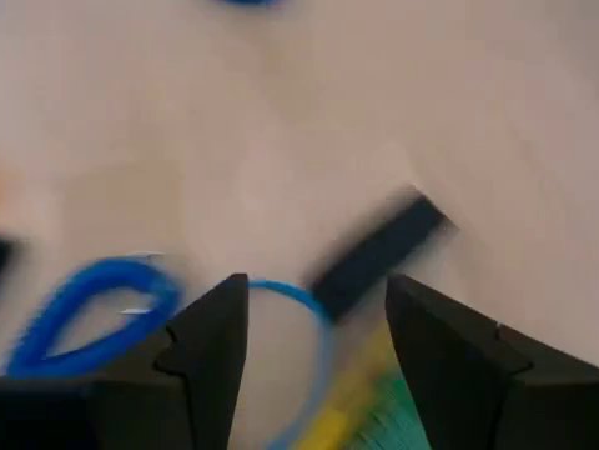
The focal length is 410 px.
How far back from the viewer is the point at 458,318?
7.8cm

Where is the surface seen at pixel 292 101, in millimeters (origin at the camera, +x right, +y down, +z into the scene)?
(-3, -53, 173)

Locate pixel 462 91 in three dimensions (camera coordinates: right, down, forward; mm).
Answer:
(72, -59, 180)

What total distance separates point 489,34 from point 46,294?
0.22 metres

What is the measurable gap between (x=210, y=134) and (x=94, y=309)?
0.265 feet

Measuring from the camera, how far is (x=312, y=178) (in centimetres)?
16.4

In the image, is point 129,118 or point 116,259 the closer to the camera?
point 116,259

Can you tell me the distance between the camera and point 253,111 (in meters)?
0.17

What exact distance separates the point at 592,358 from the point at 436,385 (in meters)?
0.11

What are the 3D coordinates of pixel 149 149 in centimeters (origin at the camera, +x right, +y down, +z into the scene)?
(-6.1, -3.1, 16.2)

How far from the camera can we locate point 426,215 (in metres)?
0.16

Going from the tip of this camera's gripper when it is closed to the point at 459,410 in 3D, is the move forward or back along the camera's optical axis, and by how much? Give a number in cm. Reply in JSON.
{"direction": "back", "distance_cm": 3.7}

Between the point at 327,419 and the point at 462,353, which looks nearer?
the point at 462,353

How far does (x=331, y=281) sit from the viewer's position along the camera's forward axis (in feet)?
0.49

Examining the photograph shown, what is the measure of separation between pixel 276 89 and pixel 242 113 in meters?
0.02

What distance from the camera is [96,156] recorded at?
16.0 cm

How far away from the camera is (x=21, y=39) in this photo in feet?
0.56

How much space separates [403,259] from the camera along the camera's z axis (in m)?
0.15

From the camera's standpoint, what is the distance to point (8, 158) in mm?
157

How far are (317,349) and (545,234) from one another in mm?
102

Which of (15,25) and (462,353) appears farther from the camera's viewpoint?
(15,25)

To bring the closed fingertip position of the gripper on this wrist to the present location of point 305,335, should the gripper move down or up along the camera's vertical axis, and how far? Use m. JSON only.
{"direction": "down", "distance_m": 0.022}

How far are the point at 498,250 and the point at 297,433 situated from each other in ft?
0.34

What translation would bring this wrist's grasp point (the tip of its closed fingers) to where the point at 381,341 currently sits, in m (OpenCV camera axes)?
(0.023, 0.024, 0.038)

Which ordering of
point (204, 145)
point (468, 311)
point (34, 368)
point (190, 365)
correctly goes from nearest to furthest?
point (190, 365)
point (468, 311)
point (34, 368)
point (204, 145)

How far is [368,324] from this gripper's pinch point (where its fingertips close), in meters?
0.05

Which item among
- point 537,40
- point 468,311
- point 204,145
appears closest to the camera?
point 468,311
